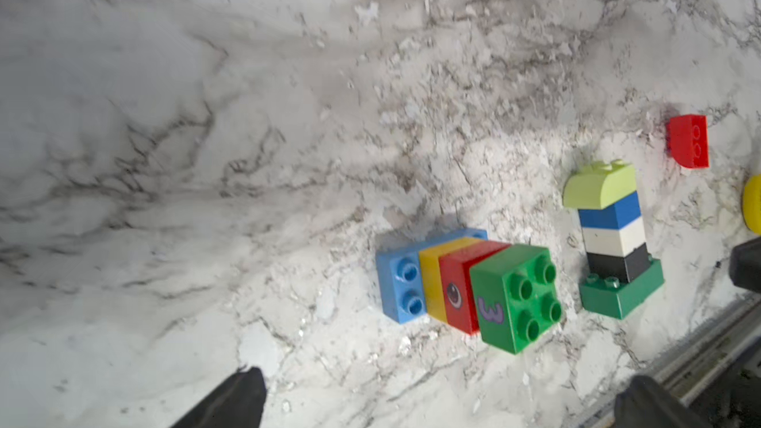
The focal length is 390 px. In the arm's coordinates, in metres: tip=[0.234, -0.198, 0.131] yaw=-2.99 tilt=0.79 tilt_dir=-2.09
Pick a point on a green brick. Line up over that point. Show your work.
Green brick: at (518, 308)
Where the gripper would land: (313, 305)
Offset right in the picture ≈ 0.059 m
Offset up in the picture ≈ 0.006 m
Picture right, in the arm's axes = (cos(yaw), sin(yaw)) = (cos(-2.99), sin(-2.99)) = (-0.989, -0.151)
Picture up, in the arm's axes = (-sin(yaw), cos(yaw)) = (0.151, -0.989)
Move = offset right · picture right + offset up · picture up = 0.059 · (-0.989, -0.151) + 0.006 · (0.151, -0.989) = (-0.057, -0.015) m
Target = tip + move = (0.234, -0.198) + (-0.057, -0.015) = (0.177, -0.213) m
Distance to move = √((-0.057)² + (-0.015)²) = 0.059 m
Already lined up (within 0.02 m)? 0.059 ≥ 0.02, so no
